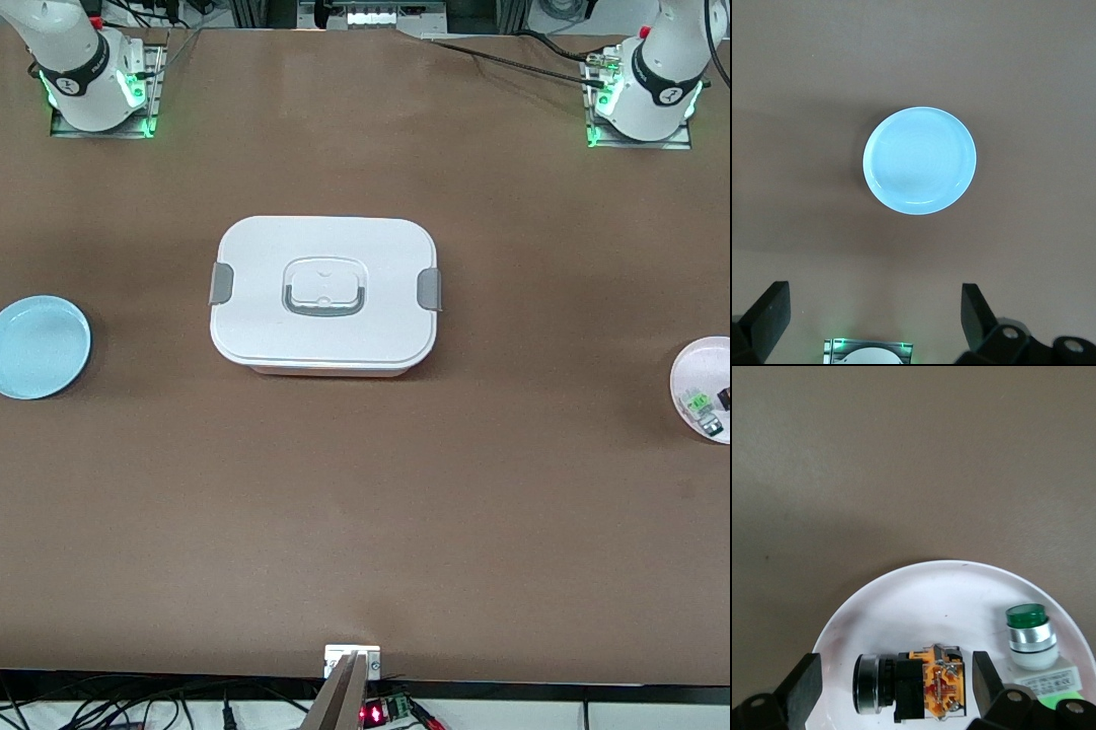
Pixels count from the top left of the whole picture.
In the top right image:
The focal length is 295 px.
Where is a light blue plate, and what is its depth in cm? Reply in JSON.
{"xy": [920, 159], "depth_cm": 49.1}
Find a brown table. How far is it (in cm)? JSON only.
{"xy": [1032, 61], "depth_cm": 44.2}
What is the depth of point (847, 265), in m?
0.570
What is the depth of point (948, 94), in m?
0.455
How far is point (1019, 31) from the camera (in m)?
0.425
